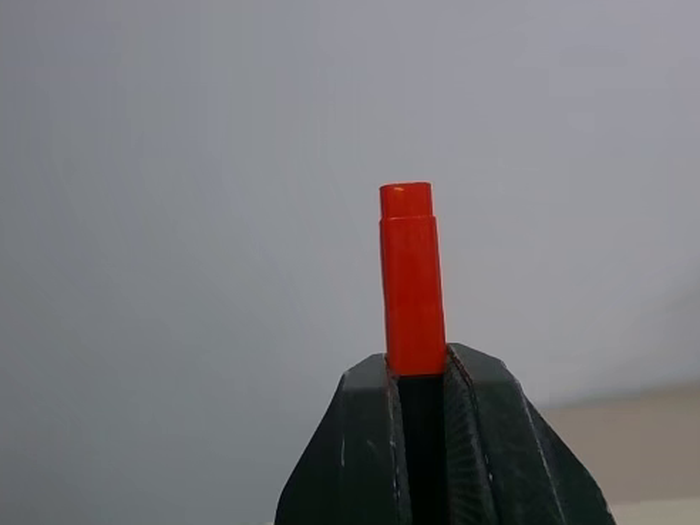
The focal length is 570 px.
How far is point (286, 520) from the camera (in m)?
0.063
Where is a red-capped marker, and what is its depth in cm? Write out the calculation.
Position in the image: (410, 278)
Endpoints: (405, 182), (418, 374)
Apparent size = sqrt((418 - 405)**2 + (374 - 182)**2) = 192 px
Actual size ~ 3.4 cm
Depth = focal length * actual size / apparent size = 570 * 3.4 / 192 = 10.1 cm
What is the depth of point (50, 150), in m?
0.767
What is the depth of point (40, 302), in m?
0.819
